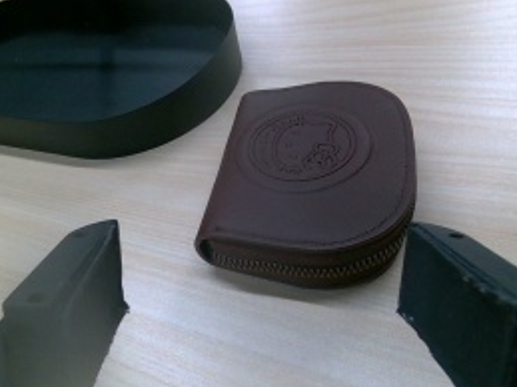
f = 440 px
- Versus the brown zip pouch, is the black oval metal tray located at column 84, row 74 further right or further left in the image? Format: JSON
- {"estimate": "left"}
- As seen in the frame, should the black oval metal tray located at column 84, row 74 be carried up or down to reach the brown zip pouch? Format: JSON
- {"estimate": "down"}
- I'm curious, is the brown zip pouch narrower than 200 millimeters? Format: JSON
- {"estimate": true}
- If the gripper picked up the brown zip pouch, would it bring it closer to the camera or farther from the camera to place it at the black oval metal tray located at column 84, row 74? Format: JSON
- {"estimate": "farther"}
